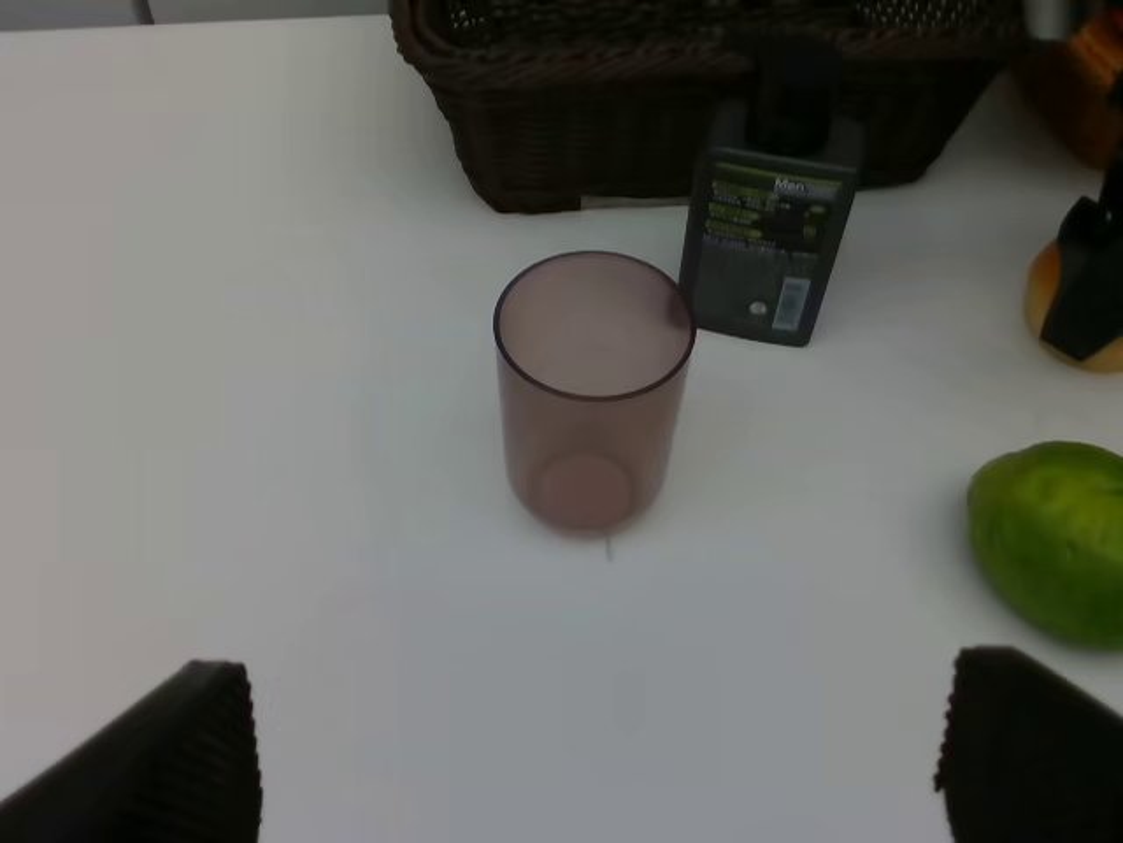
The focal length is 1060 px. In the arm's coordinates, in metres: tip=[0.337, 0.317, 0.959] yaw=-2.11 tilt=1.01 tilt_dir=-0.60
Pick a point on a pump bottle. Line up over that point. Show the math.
Pump bottle: pixel (776, 246)
Spot straight below the gripper: below the image
Error right in the image ≈ 0.102 m
Error up in the image ≈ 0.262 m
Image right, in the arm's axes = (cos(yaw), sin(yaw)) = (cos(-2.11), sin(-2.11)) = (-0.513, -0.858)
Image up, in the arm's axes = (-sin(yaw), cos(yaw)) = (0.858, -0.513)
Move = error right × image right + error up × image up = 0.102 × (-0.513, -0.858) + 0.262 × (0.858, -0.513) = (0.172, -0.222) m
New position = tip + move = (0.337, 0.317) + (0.172, -0.222) = (0.509, 0.095) m
Length of the move = √(0.172² + (-0.222)²) = 0.281 m
Lined up to begin with (within 0.02 m)? 0.281 ≥ 0.02, so no
